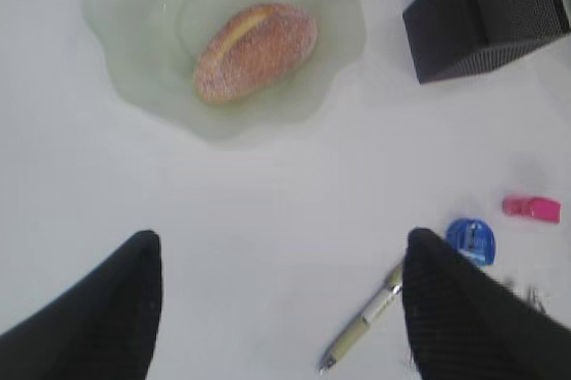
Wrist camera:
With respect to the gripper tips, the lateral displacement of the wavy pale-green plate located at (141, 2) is 11.4 centimeters to the left.
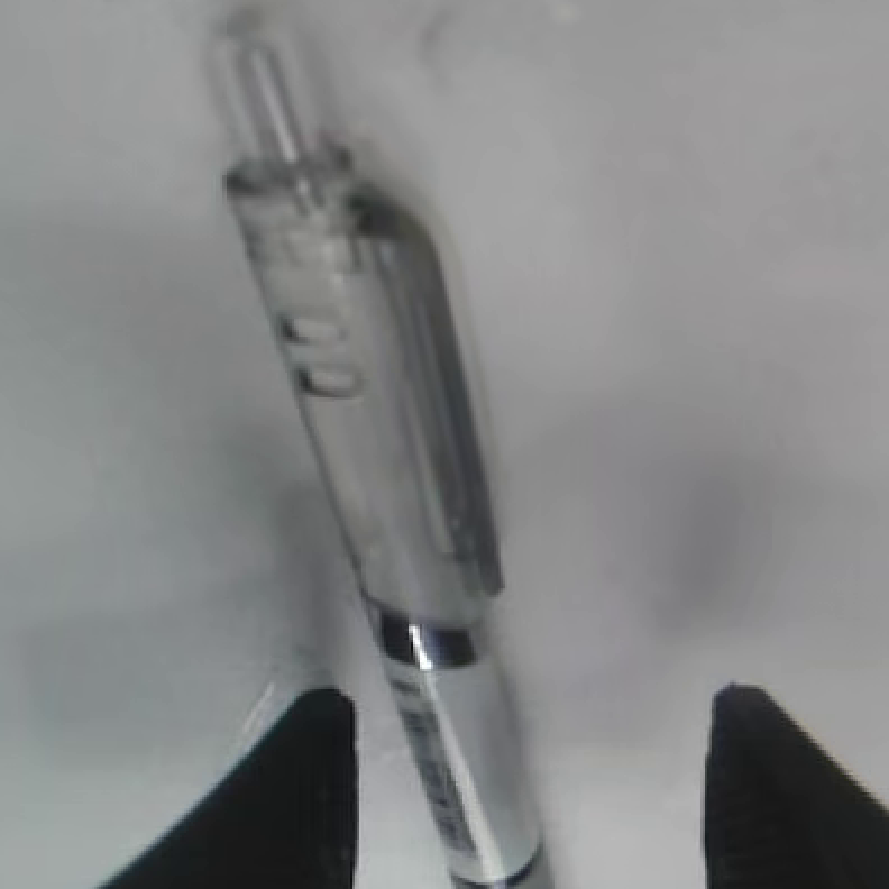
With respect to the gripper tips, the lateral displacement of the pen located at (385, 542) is 1.4 centimeters to the left.
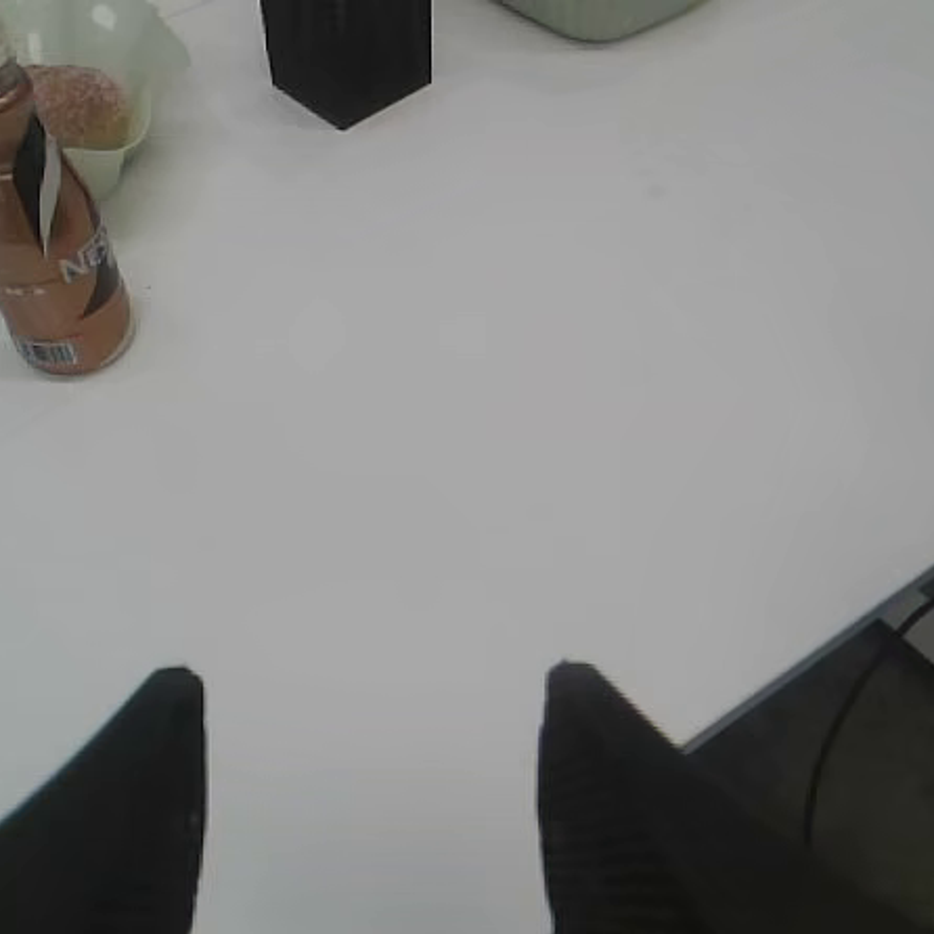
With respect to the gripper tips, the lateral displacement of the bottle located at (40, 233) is 13.3 centimeters to the left.
